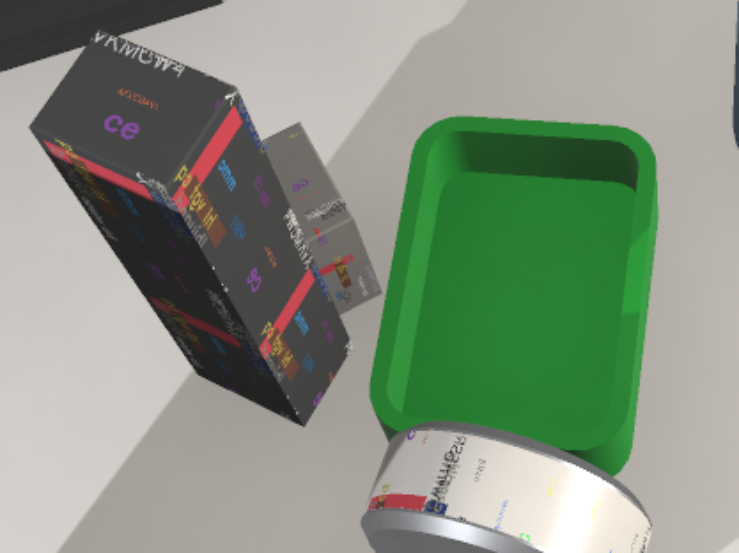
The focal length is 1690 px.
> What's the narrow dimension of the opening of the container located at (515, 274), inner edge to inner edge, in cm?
7.3
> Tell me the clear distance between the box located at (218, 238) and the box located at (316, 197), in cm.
0.4
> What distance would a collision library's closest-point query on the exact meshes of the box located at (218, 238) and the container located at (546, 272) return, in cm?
1.7
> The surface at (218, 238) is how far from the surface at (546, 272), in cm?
15.9
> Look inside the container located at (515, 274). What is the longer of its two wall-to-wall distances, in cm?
10.7
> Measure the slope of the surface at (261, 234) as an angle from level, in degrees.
90
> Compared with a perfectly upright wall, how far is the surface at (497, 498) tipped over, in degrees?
87
